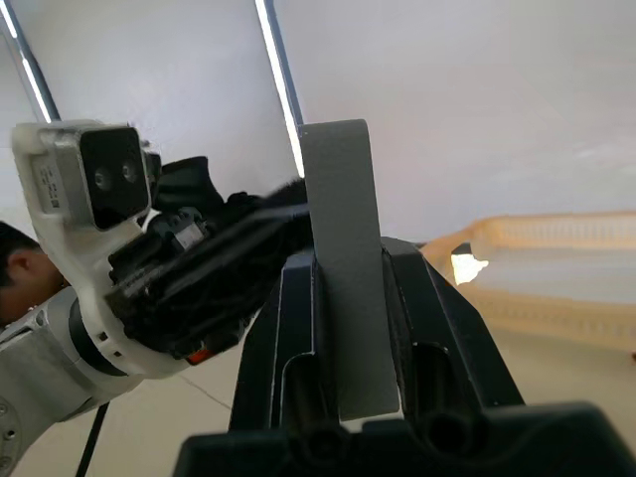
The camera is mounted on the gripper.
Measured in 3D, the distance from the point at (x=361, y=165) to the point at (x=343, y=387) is 5.2 centimeters.
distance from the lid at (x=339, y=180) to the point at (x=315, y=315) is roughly 3.4 centimeters
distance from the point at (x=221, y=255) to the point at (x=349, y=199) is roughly 6.5 centimeters
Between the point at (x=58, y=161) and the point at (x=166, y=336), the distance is 7.7 centimeters.
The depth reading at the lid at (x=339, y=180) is 9.2 centimeters.
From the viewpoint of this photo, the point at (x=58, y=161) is 14.3 centimeters away.
